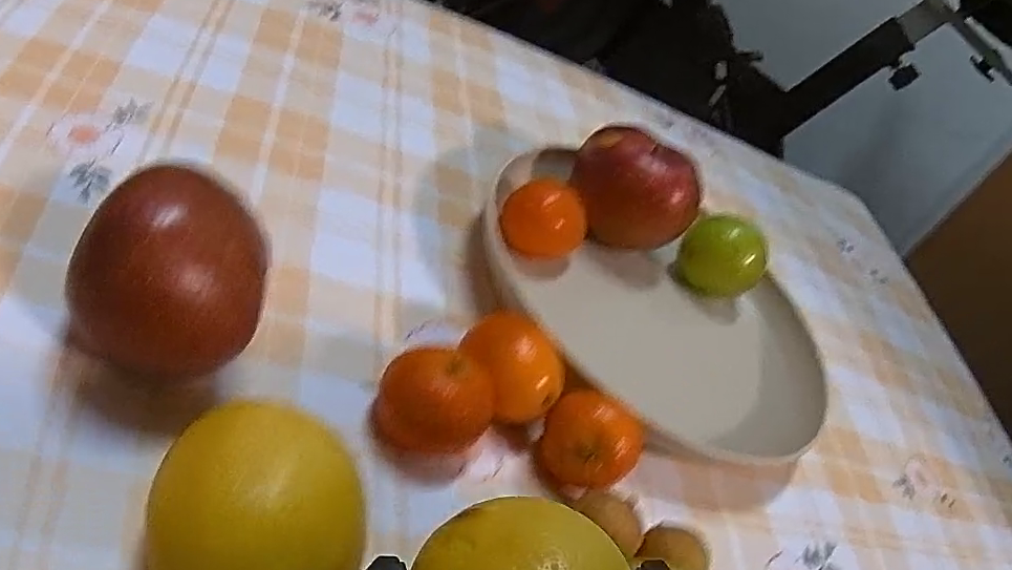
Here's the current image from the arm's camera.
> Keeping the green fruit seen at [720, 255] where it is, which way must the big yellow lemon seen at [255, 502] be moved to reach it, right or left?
Right
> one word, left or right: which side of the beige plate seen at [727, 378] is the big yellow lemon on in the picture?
Left
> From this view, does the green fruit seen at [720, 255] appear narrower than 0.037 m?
No
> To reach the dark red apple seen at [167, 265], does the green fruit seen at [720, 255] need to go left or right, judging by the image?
Left
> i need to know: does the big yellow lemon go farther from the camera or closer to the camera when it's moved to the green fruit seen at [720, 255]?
Farther
